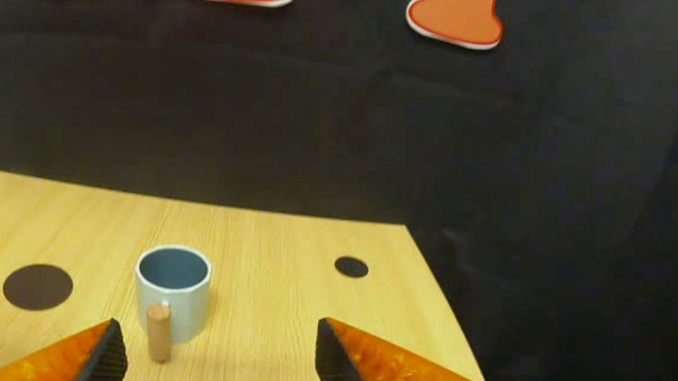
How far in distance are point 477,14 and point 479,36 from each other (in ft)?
0.116

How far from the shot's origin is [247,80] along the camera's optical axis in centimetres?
48.7

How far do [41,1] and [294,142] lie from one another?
0.450 m

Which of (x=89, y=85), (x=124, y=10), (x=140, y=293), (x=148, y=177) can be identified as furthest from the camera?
(x=148, y=177)

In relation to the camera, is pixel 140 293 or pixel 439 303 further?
pixel 439 303

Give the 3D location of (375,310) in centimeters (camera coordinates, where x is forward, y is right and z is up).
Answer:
(47.7, 5.6, -17.4)

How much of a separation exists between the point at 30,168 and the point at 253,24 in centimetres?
49.1

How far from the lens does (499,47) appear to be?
504mm

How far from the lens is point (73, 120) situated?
47.6 cm

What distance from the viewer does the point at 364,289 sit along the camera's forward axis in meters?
0.509

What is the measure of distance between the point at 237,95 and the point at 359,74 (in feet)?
0.567

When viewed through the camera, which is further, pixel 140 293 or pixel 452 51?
pixel 452 51

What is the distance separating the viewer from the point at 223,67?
0.469m

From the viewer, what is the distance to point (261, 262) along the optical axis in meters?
0.511

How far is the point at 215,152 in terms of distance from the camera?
55.0 cm

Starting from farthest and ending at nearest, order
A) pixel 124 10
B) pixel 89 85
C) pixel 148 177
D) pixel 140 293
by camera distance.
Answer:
pixel 148 177 → pixel 89 85 → pixel 124 10 → pixel 140 293

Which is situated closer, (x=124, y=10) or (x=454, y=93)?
(x=124, y=10)

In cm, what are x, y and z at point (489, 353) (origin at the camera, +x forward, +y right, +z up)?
(80.5, 39.8, -43.6)

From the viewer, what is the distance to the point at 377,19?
0.461m

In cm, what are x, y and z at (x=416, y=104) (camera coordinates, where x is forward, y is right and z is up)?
(54.4, 11.9, 13.8)

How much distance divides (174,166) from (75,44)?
26.5 centimetres

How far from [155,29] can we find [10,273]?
41.8cm

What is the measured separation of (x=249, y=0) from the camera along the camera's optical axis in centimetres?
41.6
